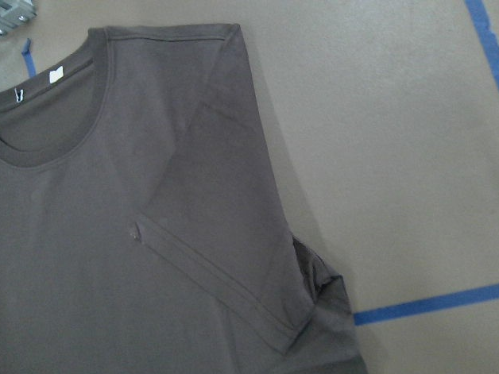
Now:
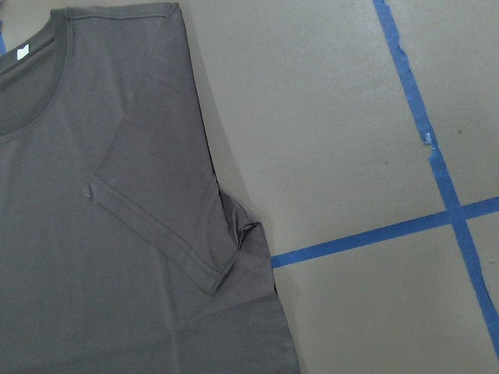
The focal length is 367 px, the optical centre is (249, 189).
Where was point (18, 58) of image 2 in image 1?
[51, 81]
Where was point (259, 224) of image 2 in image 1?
[340, 277]
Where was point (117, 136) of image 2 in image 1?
[168, 171]
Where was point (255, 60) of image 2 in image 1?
[330, 91]
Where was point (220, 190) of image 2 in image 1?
[294, 239]
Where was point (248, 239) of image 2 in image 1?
[326, 293]
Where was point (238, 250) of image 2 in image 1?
[315, 305]
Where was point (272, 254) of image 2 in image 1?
[354, 310]
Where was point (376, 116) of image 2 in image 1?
[477, 159]
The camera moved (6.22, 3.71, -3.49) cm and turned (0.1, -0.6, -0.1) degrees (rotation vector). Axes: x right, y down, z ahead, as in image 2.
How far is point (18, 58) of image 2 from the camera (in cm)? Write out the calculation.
In image 1: (51, 81)
Lens distortion: small
With the camera's turn undone = (51, 81) rotated by (-0.1, 0.6, 0.1) degrees = (56, 82)
Parallax in x = 56 − 18 = 38 px
Pixels from centre = 56 − 249 = -193 px
Depth = (focal length × move right − pixels from centre × move ahead) ÷ parallax = (367 × 6.22 − (-193) × (-3.49)) ÷ 38 = (2282.74 − 673.57) ÷ 38 = 1609.17 ÷ 38 = 42.3 cm
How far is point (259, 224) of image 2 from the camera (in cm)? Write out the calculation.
In image 1: (340, 277)
Lens distortion: small
With the camera's turn undone = (340, 277) rotated by (-0.1, 0.6, 0.1) degrees = (344, 278)
Parallax in x = 344 − 259 = 85 px
Pixels from centre = 344 − 249 = 95 px
Depth = (focal length × move right − pixels from centre × move ahead) ÷ parallax = (367 × 6.22 − 95 × (-3.49)) ÷ 85 = (2282.74 − (-331.55)) ÷ 85 = 2614.29 ÷ 85 = 30.8 cm
